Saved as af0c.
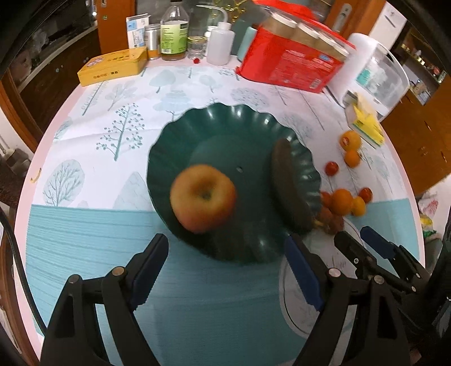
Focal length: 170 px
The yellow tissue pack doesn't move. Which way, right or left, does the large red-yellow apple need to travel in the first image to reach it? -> left
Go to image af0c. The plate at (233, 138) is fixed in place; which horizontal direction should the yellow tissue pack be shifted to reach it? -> right
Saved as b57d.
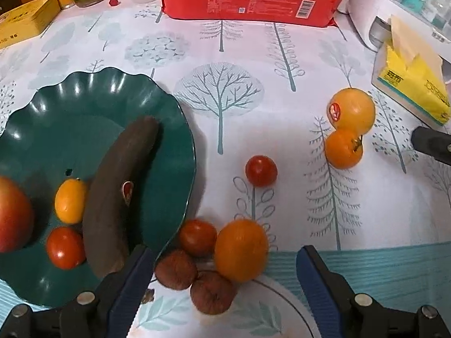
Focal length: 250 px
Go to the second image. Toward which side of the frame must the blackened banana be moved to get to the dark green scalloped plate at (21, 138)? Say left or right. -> left
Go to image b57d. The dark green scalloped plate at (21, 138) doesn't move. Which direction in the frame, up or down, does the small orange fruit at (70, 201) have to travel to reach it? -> up
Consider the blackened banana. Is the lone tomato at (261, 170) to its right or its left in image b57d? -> right
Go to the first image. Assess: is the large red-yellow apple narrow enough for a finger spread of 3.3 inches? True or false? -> true
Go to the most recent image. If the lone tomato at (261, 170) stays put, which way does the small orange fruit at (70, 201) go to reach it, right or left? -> right
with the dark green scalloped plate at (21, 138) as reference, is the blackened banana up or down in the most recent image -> down
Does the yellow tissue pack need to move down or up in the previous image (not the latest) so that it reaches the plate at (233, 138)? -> down
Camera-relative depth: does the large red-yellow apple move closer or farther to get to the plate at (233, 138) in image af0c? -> farther
